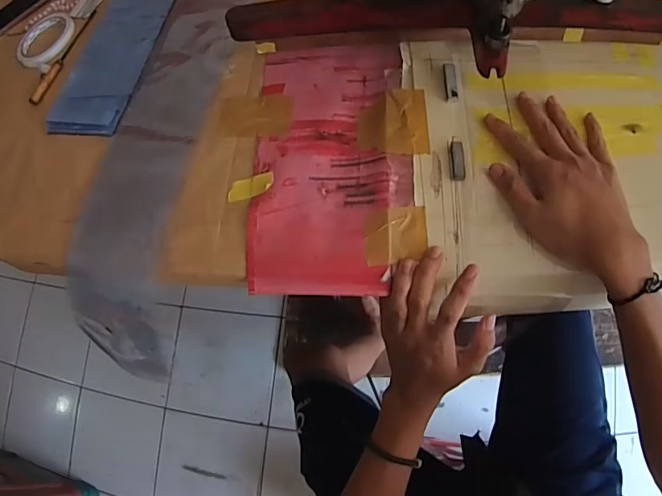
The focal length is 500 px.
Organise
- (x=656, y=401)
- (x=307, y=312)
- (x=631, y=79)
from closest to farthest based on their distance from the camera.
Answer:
(x=656, y=401) → (x=631, y=79) → (x=307, y=312)

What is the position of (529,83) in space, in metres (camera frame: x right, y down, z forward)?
(0.197, -0.158, 0.439)

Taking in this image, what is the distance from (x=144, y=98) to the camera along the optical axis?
50.3 cm

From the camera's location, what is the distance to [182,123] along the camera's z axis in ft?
1.578

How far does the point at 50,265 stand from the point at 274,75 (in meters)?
0.303

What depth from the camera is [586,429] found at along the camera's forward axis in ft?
1.494

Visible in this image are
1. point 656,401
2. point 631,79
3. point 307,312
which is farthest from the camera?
point 307,312

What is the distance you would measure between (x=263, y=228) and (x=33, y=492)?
41.20 inches

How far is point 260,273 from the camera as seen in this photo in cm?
41.4

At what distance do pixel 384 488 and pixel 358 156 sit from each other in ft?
1.014

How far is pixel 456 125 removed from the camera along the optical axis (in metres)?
0.434

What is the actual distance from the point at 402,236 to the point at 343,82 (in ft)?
0.573

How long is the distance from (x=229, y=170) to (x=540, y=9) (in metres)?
0.337

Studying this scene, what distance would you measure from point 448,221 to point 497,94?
0.145 meters

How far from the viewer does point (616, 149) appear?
1.311 feet

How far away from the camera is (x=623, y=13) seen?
1.229 ft

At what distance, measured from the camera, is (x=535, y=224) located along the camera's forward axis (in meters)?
0.376

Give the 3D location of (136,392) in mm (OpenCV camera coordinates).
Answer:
(-532, 410, 1256)

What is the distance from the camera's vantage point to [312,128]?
45.6 cm

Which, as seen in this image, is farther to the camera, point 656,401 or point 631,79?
point 631,79

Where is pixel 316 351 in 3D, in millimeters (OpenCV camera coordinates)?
(-23, 171, 805)

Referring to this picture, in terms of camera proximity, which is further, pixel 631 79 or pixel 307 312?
pixel 307 312
